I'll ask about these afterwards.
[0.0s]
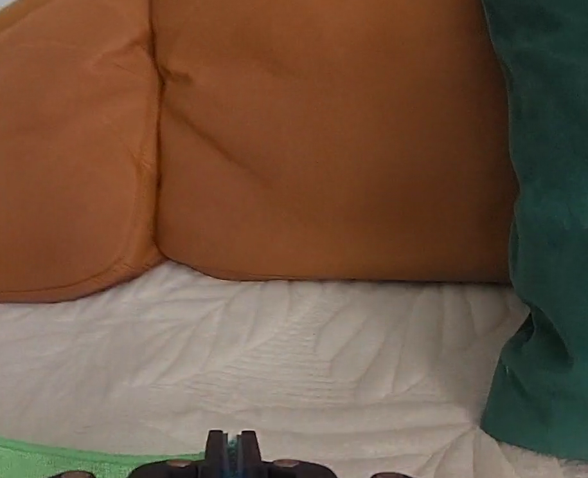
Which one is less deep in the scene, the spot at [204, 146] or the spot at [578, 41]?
The spot at [578, 41]
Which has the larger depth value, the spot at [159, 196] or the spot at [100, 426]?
The spot at [159, 196]
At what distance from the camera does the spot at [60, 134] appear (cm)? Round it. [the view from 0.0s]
44 cm
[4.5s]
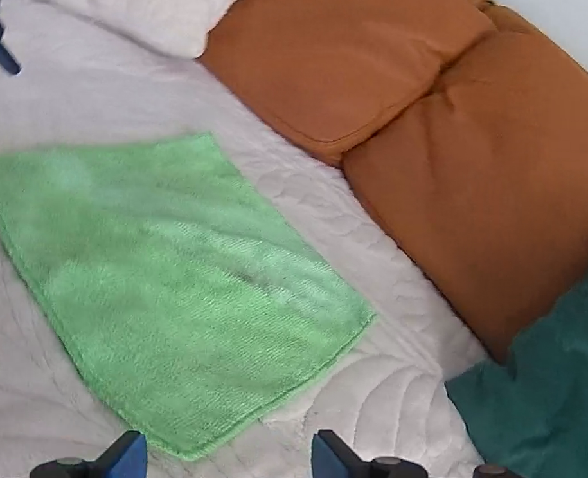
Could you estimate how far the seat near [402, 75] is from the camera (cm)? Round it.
64 cm
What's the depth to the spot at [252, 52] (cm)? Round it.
64 cm
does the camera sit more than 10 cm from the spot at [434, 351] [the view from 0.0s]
Yes
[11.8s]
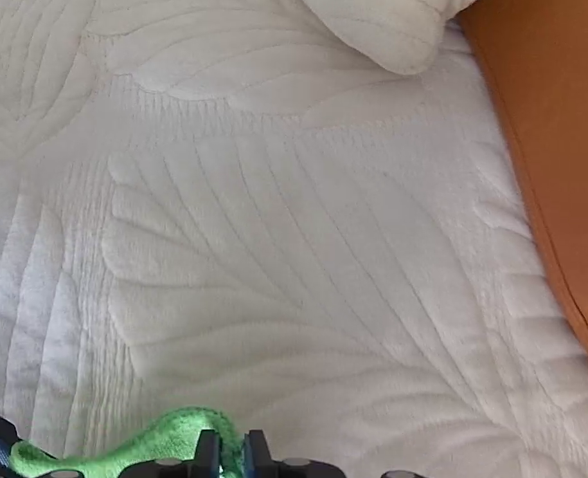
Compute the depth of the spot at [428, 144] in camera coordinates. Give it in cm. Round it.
26 cm
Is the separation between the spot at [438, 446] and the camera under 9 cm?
No
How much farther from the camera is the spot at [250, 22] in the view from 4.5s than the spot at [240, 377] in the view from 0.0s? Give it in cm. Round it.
37 cm
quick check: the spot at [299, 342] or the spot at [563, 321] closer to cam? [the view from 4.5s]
The spot at [299, 342]
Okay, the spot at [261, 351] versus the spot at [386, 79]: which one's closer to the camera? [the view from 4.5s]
The spot at [261, 351]
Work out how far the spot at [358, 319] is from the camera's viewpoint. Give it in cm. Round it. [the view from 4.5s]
38 cm
